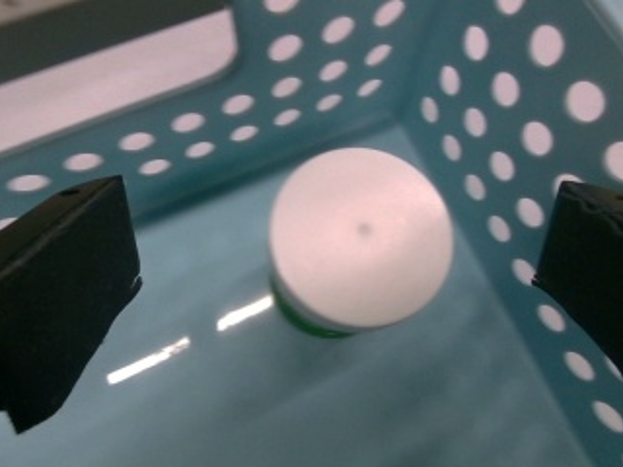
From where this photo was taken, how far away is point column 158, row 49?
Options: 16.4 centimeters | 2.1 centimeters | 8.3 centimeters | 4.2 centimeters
16.4 centimeters

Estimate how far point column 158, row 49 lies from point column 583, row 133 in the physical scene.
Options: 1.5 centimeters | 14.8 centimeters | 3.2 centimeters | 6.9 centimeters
14.8 centimeters

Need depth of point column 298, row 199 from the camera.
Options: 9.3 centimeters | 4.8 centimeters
9.3 centimeters

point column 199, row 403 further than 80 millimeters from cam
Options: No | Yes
Yes

